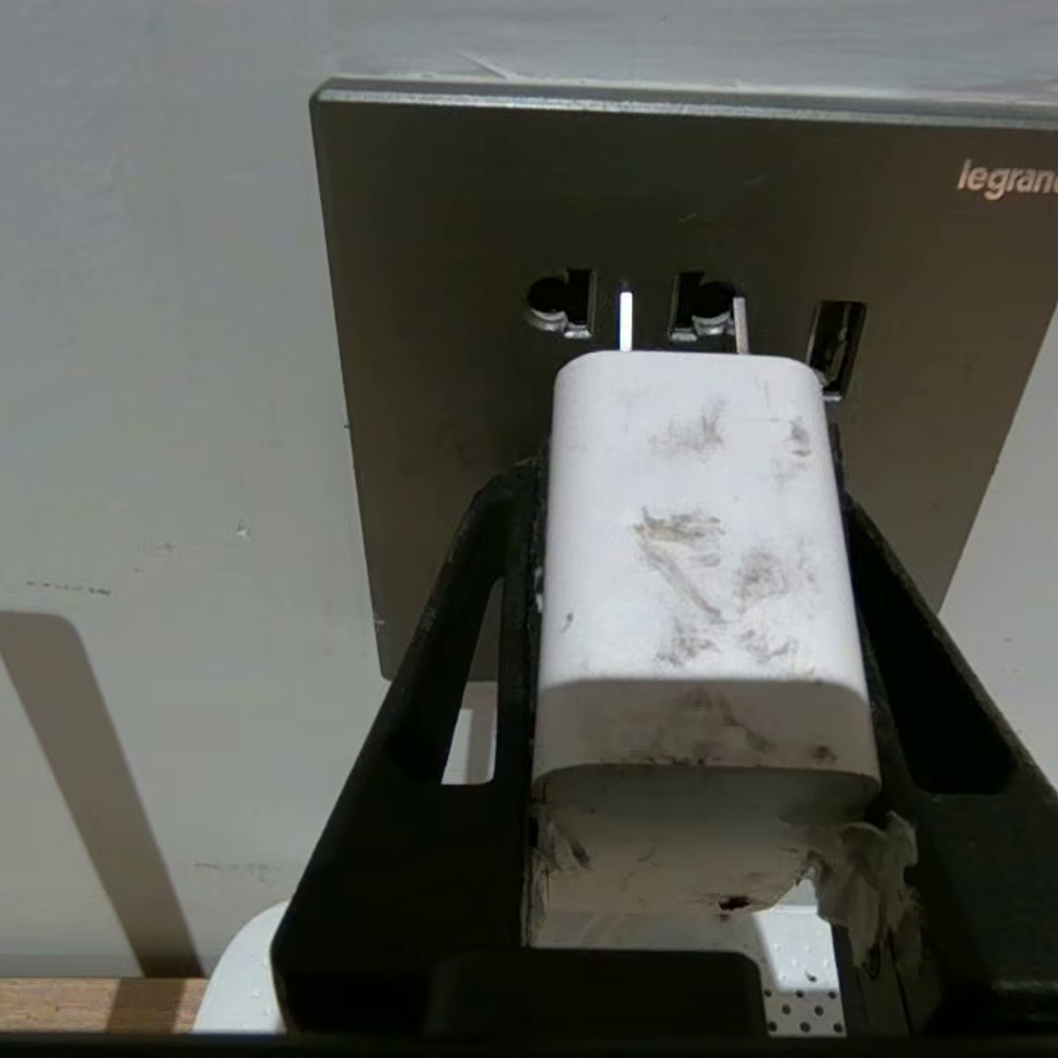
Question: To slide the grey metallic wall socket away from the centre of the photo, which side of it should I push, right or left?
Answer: left

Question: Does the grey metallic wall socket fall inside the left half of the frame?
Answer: no

